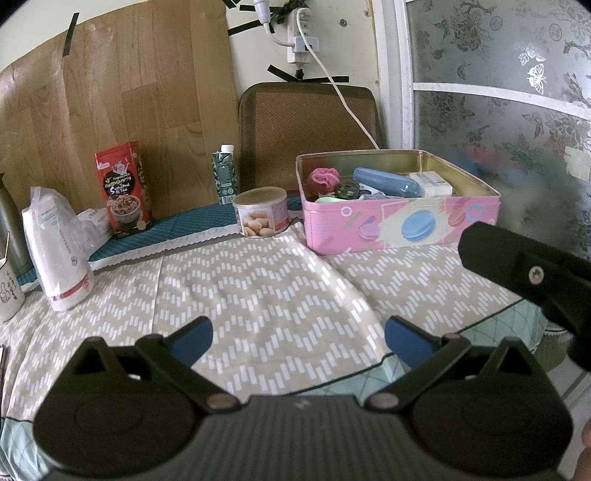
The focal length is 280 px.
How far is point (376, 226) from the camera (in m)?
0.342
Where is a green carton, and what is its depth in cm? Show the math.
Position in the image: (225, 174)
Edges: (213, 175), (236, 173)
Size in pixels = √((236 - 213)² + (175 - 173)²) = 23 px
Real size ≈ 5.1 cm
Distance from the camera = focal length · real size / size in pixels = 280 · 5.1 / 23 = 62.1 cm
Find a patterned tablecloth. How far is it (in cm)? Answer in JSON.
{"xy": [259, 289], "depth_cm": 30.8}
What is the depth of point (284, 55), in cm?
55.2
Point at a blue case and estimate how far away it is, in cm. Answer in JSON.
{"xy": [386, 183], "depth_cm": 48.2}
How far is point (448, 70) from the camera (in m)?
0.484
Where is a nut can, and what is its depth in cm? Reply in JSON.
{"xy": [261, 217], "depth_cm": 39.9}
